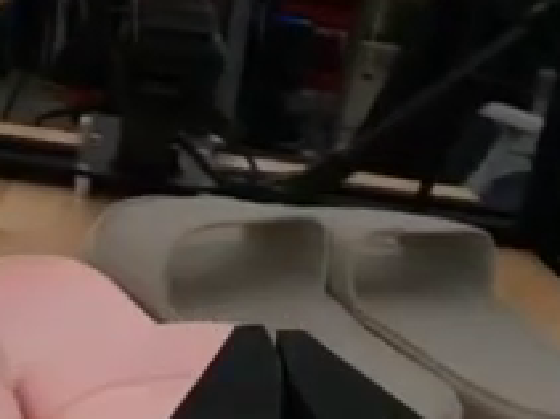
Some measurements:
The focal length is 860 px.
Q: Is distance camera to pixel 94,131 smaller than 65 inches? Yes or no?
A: yes
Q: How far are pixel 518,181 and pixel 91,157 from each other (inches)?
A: 16.3 inches
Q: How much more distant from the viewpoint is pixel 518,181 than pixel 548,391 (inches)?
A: My estimate is 19.3 inches.
